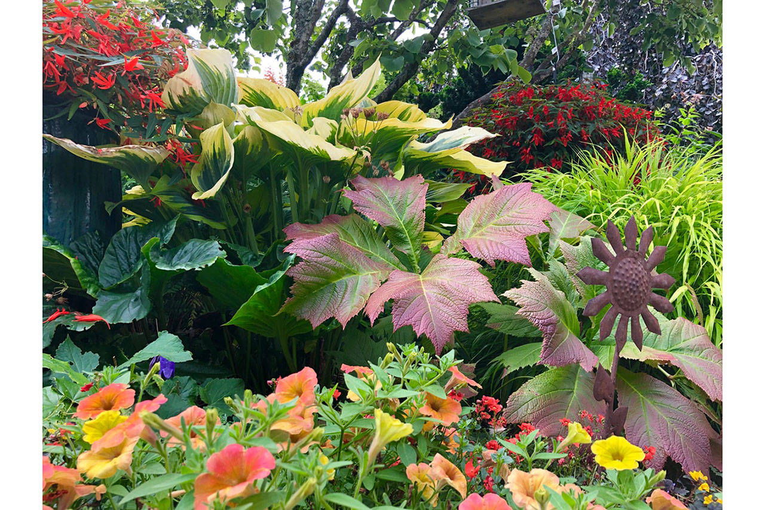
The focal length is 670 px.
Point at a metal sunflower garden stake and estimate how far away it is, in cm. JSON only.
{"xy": [624, 302], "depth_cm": 140.9}
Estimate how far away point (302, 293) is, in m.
1.604
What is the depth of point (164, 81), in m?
1.885
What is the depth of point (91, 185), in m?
1.889
